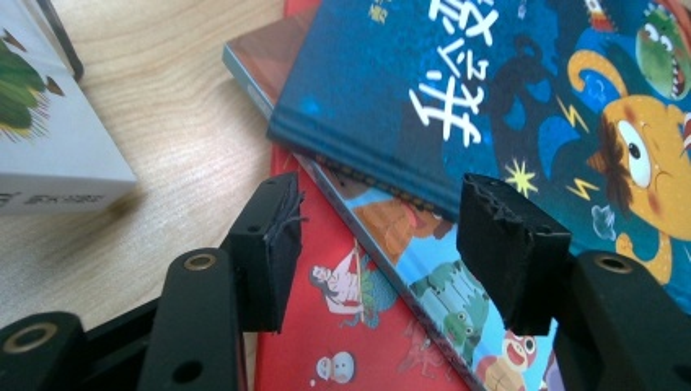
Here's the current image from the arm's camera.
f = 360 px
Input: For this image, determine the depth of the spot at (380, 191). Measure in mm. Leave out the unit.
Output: 130
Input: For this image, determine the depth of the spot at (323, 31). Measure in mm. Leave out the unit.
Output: 131
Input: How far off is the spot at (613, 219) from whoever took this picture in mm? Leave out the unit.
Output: 159
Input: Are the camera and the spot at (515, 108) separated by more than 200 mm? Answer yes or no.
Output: No
